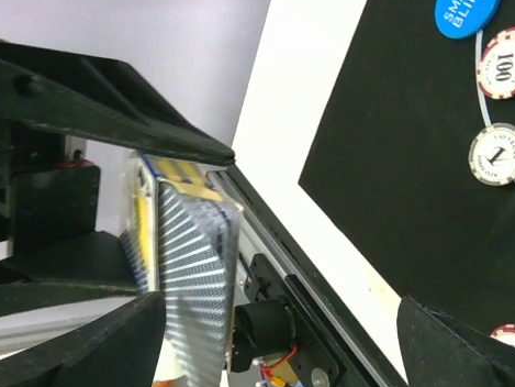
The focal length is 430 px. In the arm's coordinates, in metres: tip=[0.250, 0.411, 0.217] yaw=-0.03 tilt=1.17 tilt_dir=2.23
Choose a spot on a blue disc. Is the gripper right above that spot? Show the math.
Blue disc: at (466, 9)
Going straight down, the gripper lands at: (281, 303)
Offset right in the image ≈ -0.068 m (measured in the arm's xy plane; from this camera angle, the point appears right of the landing spot)
Offset up in the image ≈ 0.178 m
Image right, in the arm's axes = (cos(yaw), sin(yaw)) = (cos(-0.03), sin(-0.03)) = (1.000, -0.030)
Image up, in the arm's axes = (-sin(yaw), cos(yaw)) = (0.030, 1.000)
Move = offset right × image right + offset up × image up = -0.068 × (1.000, -0.030) + 0.178 × (0.030, 1.000) = (-0.063, 0.180) m
New position = tip + move = (0.250, 0.411) + (-0.063, 0.180) = (0.187, 0.591) m
Distance to move = √((-0.063)² + 0.180²) = 0.191 m
Lined up (within 0.02 m)? 0.191 ≥ 0.02, so no
